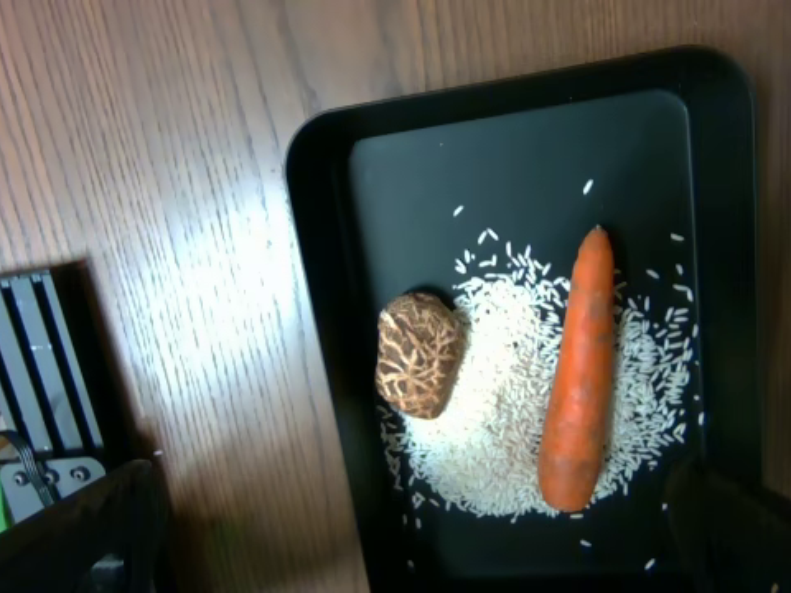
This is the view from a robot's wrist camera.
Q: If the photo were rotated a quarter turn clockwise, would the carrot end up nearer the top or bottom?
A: bottom
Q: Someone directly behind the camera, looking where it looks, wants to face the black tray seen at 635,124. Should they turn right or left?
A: right
